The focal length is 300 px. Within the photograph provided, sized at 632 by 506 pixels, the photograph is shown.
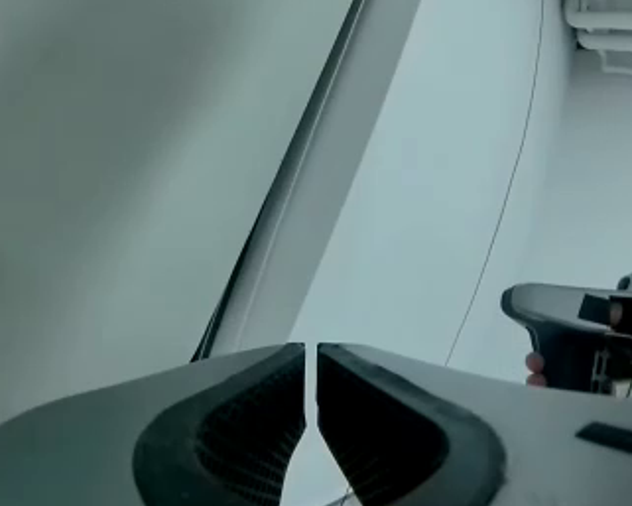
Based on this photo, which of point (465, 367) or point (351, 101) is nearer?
point (351, 101)

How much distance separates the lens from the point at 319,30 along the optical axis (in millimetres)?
449

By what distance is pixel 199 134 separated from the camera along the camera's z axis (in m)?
0.397

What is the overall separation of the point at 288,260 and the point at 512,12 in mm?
960

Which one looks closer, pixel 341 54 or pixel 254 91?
pixel 254 91

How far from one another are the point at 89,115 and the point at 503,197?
3.696 feet

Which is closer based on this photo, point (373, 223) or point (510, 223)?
point (373, 223)

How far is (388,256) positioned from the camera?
0.602 meters

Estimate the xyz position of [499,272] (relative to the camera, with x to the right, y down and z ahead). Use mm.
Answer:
(758, 101, 1151)

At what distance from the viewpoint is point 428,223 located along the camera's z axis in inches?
25.71

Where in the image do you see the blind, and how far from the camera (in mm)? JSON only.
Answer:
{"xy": [71, 89], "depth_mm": 261}

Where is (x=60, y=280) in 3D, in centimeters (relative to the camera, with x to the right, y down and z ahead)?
(-35.7, 5.2, 34.7)

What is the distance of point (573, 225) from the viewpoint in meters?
1.317

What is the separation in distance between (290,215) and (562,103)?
1.641 m

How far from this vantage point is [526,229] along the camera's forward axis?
48.70 inches

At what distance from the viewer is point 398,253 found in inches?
24.37

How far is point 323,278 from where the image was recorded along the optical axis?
51.0cm

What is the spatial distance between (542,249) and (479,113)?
117.4 centimetres
